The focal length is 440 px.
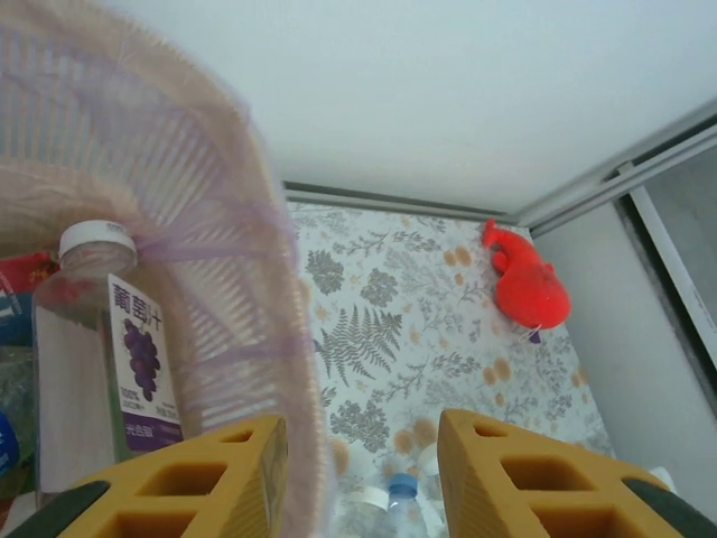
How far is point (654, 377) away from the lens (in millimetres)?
880

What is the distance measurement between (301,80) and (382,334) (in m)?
0.330

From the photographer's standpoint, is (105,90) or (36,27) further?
(105,90)

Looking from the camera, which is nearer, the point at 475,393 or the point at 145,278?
the point at 145,278

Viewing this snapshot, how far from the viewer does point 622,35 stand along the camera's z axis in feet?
1.709

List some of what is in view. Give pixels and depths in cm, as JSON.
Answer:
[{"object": "purple grape label", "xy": [143, 361], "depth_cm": 22.7}]

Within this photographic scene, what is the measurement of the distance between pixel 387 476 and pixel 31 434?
1.303ft

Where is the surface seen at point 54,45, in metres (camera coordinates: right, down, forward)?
(-0.118, -0.089, 0.173)

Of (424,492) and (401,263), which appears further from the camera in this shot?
(401,263)

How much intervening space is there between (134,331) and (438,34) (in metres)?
0.403

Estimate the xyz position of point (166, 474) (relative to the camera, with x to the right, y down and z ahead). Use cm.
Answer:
(-3.0, 3.3, 7.0)

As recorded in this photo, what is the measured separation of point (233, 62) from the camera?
417 millimetres

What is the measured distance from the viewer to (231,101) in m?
0.187

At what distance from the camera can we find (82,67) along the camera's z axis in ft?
0.593

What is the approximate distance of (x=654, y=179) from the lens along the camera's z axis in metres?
0.866

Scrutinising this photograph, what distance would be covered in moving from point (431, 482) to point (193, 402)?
420mm

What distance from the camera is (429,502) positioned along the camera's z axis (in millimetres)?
537

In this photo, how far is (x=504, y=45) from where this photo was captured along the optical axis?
0.486m
